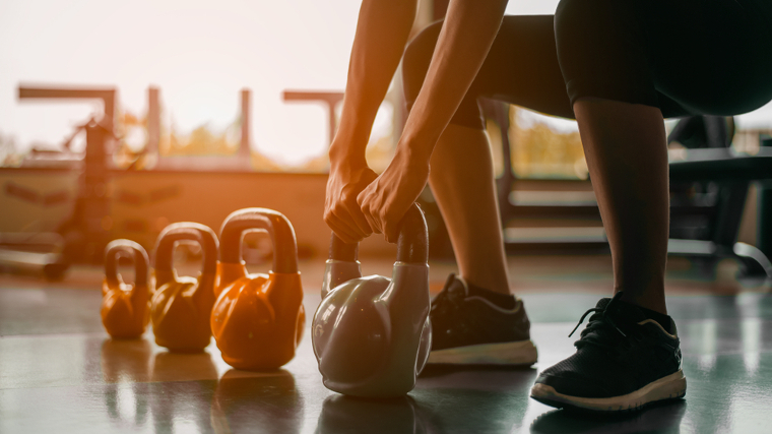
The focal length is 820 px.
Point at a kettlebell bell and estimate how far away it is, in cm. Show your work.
Location: (376, 318)
Edges: (354, 393), (410, 206)
Size in pixels = √((410 − 354)² + (393 − 206)²) = 195 px
Actual size ≈ 26.9 cm
Depth = focal length × actual size / size in pixels = 820 × 26.9 / 195 = 113.1 cm
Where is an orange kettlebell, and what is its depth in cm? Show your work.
Location: (258, 298)
Edges: (258, 208), (258, 369)
Size in pixels = 369 − 208 = 161 px
Actual size ≈ 26.1 cm
Depth = focal length × actual size / size in pixels = 820 × 26.1 / 161 = 132.9 cm
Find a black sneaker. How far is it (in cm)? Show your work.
Location: (615, 364)
Edges: (531, 392), (678, 342)
Size in pixels = √((678 − 531)² + (392 − 342)²) = 155 px
Actual size ≈ 21.6 cm
Depth = focal length × actual size / size in pixels = 820 × 21.6 / 155 = 114.3 cm
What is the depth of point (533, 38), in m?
1.44
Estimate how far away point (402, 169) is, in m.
1.11
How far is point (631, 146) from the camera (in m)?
1.16
